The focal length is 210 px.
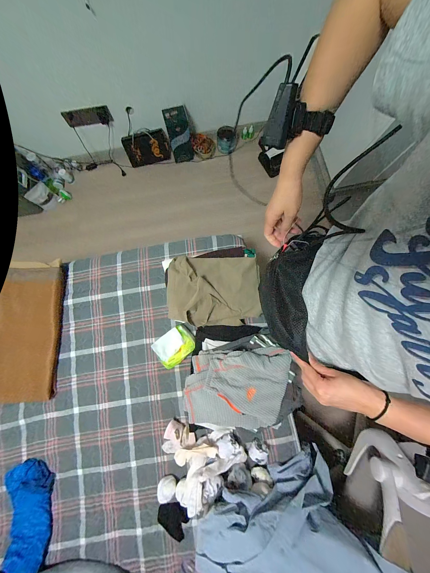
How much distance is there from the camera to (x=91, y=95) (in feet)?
3.678

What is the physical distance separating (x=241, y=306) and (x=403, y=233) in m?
0.545

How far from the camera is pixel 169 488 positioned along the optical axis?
68.3 centimetres

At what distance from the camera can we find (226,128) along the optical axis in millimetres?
1390

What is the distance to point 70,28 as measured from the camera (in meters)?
0.872

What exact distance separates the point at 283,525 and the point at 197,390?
398 millimetres

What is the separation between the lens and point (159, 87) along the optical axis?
3.544ft

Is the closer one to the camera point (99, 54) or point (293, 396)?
point (293, 396)

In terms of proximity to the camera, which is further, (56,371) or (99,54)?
(99,54)

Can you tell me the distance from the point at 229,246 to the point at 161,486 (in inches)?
34.42

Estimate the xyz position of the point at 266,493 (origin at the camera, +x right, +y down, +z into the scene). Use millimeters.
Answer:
(154, 618, 617)

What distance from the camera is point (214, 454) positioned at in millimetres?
669

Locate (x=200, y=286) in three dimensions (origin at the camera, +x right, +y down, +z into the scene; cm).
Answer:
(-4.5, 0.0, 66.9)

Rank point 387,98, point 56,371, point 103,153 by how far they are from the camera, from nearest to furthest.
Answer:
point 387,98, point 56,371, point 103,153

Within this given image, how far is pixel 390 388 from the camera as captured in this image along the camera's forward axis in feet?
1.097

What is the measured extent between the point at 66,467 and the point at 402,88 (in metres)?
1.185

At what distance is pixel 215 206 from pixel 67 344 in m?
1.123

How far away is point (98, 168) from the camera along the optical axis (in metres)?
1.467

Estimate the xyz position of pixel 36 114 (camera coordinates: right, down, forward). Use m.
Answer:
(-0.988, -0.949, 1.141)

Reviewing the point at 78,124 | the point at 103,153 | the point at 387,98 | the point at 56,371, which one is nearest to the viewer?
the point at 387,98

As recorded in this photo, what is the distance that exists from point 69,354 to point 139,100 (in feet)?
4.420

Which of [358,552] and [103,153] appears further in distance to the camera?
[103,153]

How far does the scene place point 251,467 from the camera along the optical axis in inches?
27.31
